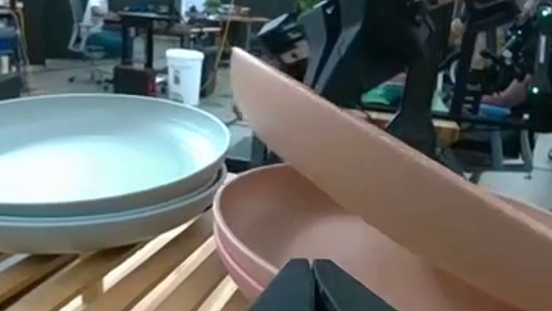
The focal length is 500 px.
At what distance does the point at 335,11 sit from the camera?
1.037 ft

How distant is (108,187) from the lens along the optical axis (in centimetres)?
31.3

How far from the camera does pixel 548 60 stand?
1.85 m

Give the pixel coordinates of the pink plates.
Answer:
[313, 244]

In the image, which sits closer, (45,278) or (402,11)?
(45,278)

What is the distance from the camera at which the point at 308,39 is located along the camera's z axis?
0.32m

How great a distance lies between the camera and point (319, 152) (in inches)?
5.77

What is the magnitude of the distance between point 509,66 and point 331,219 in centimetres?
200.9

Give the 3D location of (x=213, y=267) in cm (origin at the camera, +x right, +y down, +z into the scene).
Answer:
(-3.3, 5.9, 25.9)

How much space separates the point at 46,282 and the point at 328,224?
0.461 feet

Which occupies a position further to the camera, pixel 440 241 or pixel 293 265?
pixel 440 241

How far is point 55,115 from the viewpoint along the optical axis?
372 mm

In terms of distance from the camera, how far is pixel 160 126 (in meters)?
0.38

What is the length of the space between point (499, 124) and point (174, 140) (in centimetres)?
176.2

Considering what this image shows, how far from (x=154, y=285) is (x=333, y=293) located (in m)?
0.17

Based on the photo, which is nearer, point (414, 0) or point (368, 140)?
point (368, 140)

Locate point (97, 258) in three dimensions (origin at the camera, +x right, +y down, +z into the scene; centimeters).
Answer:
(-9.3, 5.4, 25.4)

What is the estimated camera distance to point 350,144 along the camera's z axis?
5.52 inches
